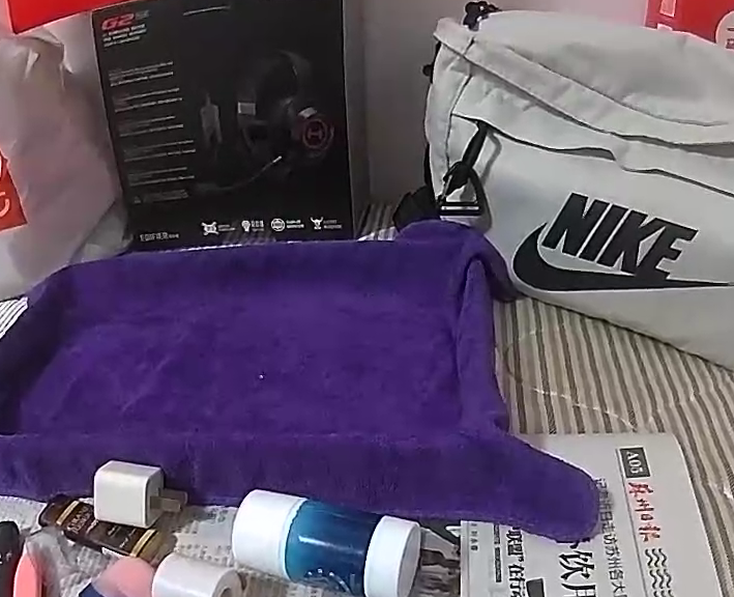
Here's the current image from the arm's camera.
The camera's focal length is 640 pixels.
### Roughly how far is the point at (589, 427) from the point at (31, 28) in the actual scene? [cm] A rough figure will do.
54 cm

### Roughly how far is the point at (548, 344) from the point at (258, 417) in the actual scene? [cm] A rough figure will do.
19 cm

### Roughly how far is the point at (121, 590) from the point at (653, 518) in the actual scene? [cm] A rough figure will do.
25 cm

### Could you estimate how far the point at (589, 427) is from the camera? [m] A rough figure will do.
0.33 m

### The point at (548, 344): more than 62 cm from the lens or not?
no

